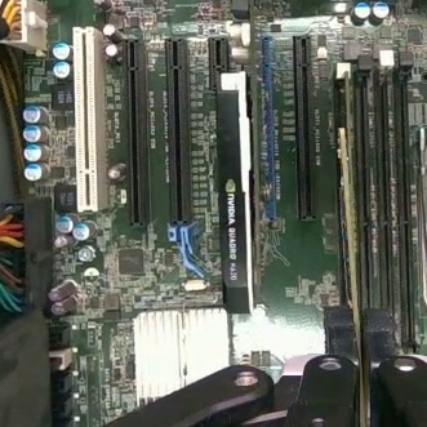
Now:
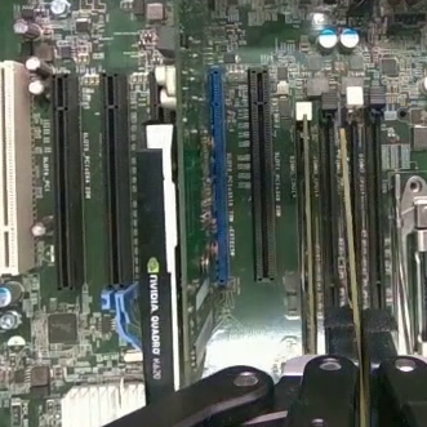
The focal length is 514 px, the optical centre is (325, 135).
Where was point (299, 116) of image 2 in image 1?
[340, 75]
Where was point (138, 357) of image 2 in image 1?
[198, 285]
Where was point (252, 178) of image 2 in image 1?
[296, 131]
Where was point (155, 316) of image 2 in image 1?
[232, 228]
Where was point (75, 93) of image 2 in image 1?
[143, 56]
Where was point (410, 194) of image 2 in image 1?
out of view
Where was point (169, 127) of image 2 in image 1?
[242, 74]
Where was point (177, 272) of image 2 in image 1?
[250, 192]
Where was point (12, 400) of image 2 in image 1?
[88, 323]
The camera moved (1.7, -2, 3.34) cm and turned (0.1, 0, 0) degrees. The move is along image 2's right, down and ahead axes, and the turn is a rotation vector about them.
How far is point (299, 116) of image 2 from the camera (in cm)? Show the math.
Match in image 1: (340, 75)
Lens distortion: small
Corrected for the turn = (340, 75) rotated by (-0.1, 0, 0) degrees = (340, 76)
Shift in x = 340 - 299 = 41 px
Pixels from centre = 340 - 325 = 15 px
Depth = (focal length * move right - pixels from centre * move ahead) / shift = (514 * 1.7 - 15 * 3.34) / 41 = (873.8 - 50.1) / 41 = 823.7 / 41 = 20.1 cm
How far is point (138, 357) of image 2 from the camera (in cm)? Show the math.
Match in image 1: (198, 285)
Lens distortion: small
Corrected for the turn = (198, 285) rotated by (-0.1, 0, 0) degrees = (198, 286)
Shift in y = 286 - 357 = -71 px
Pixels from centre = 286 - 135 = 151 px
Depth = (focal length * move down - pixels from centre * move ahead) / shift = (514 * (-2) - 151 * 3.34) / (-71) = (-1028 - 504.34) / (-71) = -1532.34 / (-71) = 21.6 cm
